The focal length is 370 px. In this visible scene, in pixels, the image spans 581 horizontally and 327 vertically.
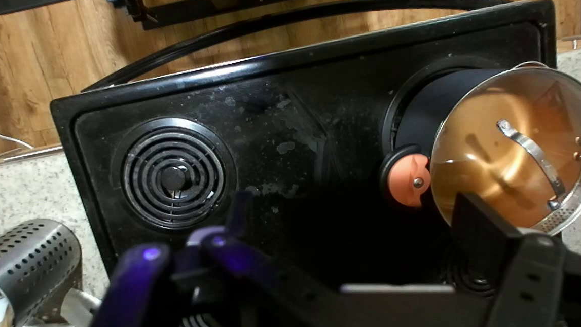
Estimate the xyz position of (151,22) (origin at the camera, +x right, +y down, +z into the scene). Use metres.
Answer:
(-0.480, -0.486, 1.271)

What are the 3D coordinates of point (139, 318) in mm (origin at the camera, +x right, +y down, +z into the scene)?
(-34, 35, 83)

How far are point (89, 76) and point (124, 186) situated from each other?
96.7 cm

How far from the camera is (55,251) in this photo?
54.9 cm

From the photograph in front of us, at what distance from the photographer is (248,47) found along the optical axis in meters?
1.324

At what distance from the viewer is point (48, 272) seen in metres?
0.521

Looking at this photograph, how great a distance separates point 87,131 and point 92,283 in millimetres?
277

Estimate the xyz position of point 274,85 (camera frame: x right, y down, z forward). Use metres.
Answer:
(-0.024, -0.115, 0.548)

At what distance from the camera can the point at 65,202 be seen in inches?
23.45

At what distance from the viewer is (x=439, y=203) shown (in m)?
0.476

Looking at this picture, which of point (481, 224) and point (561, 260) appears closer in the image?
point (561, 260)

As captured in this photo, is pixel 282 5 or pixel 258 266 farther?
pixel 282 5

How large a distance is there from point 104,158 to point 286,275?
52.5 cm

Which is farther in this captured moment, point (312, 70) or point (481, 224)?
point (312, 70)

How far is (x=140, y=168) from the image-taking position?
1.793ft

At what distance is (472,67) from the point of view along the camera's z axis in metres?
0.568

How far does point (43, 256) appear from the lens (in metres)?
0.524

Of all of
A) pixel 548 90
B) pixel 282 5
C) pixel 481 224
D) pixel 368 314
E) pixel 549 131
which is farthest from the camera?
pixel 282 5

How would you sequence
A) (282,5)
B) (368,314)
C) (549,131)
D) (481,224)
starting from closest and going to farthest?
1. (368,314)
2. (481,224)
3. (549,131)
4. (282,5)

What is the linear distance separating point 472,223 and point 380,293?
2.67 inches

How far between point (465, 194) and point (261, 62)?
42.9 centimetres

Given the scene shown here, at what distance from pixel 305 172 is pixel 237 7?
909 mm

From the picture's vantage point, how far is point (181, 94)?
0.535 m
